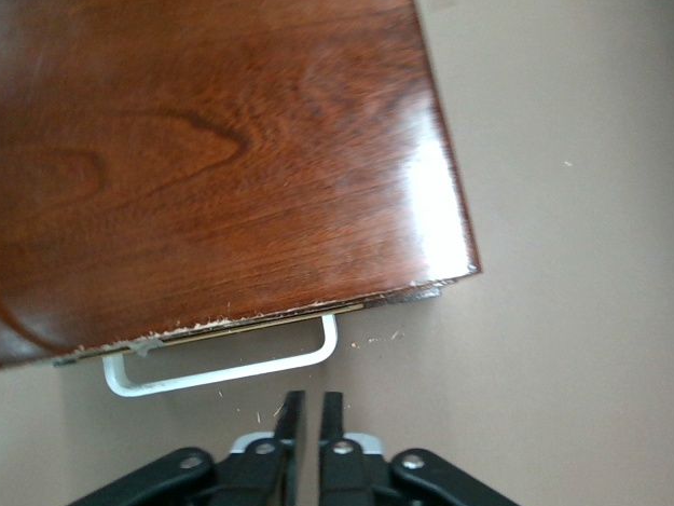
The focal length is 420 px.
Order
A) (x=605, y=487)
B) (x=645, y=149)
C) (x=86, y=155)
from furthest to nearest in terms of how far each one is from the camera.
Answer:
(x=645, y=149), (x=605, y=487), (x=86, y=155)

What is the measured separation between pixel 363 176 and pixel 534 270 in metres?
0.266

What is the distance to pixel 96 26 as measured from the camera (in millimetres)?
265

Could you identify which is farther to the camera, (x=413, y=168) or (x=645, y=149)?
(x=645, y=149)

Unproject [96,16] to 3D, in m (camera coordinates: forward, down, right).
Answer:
(0.266, -0.150, -0.153)

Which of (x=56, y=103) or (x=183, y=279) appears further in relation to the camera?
(x=56, y=103)

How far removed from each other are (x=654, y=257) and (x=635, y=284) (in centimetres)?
3.2

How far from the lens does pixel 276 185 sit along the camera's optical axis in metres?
0.238

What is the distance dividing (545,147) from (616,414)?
0.271 meters

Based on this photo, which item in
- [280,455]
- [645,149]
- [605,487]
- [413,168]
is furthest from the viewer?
[645,149]

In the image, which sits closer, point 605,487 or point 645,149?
point 605,487

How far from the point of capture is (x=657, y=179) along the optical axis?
0.412 m

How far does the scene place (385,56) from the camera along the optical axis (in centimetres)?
24.0

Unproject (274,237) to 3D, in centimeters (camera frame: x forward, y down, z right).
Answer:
(23.4, -0.8, -3.5)

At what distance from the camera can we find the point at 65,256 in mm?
249

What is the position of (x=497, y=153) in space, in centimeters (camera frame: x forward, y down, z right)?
(43.6, -10.4, 16.8)

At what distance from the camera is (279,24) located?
0.819ft

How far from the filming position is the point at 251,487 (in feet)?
0.309

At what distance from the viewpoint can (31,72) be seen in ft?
0.875

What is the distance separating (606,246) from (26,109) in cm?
49.4

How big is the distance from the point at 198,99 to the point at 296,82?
0.195 ft

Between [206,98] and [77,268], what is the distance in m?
0.127

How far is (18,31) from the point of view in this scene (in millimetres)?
271
